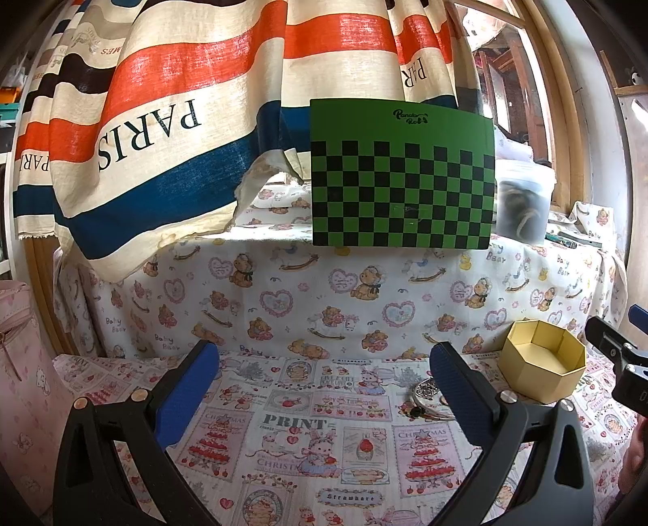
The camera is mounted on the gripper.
Prompt: Compute the depth of the point at <512, 259> in camera coordinates. Answer in centimetres. Roughly is fine.
Response: 23cm.

Prompt: Check whether the distance from the camera to the point at <252, 414> is below 30cm.
Response: Yep.

Prompt: Looking at this photo, what's the depth of the point at <170, 145>, in centimetres? Roughly is fine.
Response: 19cm.

Prompt: So how far away from us is the point at <510, 193> in this picture, in centimetres? Roughly is fine.
Response: 24cm.

Prompt: Distance from the point at <227, 197> to the point at <512, 259>, in centimetres? Roughly is fine.
Response: 33cm.

Prompt: From the point at <170, 145>, how far is the point at <514, 191>, in centimetres? Roughly is fine.
Response: 40cm.

